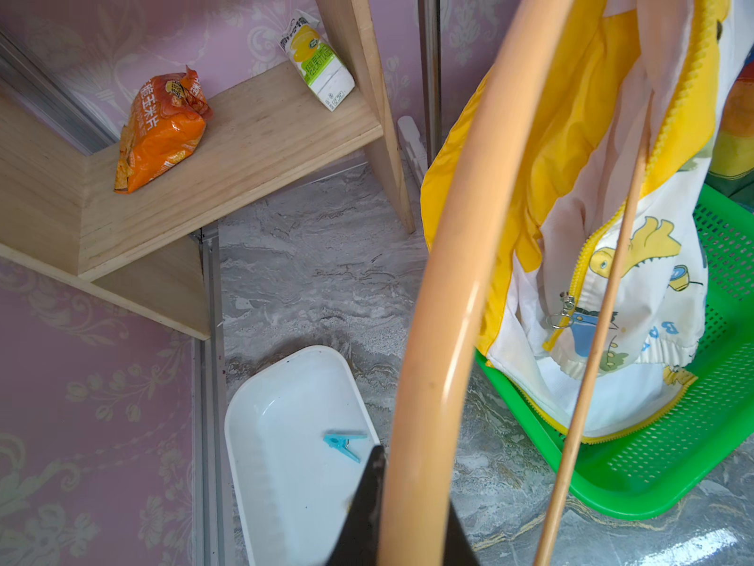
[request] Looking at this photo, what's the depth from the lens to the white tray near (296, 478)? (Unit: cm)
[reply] Approximately 40.9 centimetres
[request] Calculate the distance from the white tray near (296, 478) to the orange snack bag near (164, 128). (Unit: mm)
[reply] Approximately 421 millimetres
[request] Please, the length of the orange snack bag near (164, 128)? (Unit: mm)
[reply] Approximately 164 millimetres
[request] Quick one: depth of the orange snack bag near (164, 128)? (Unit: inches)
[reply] Approximately 13.8 inches
